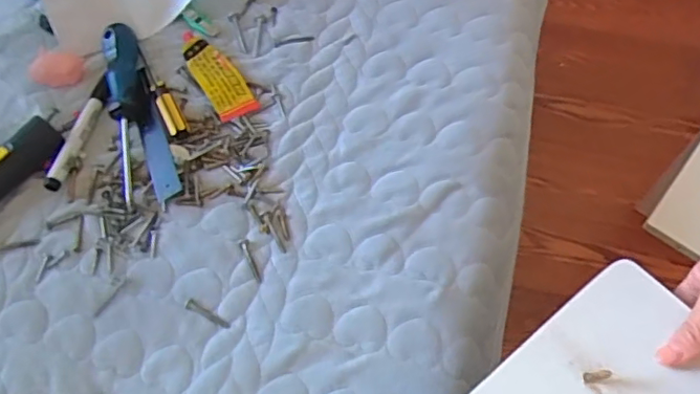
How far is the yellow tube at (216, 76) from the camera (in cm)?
58.9
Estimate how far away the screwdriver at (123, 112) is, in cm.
56.8
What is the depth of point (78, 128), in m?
0.55
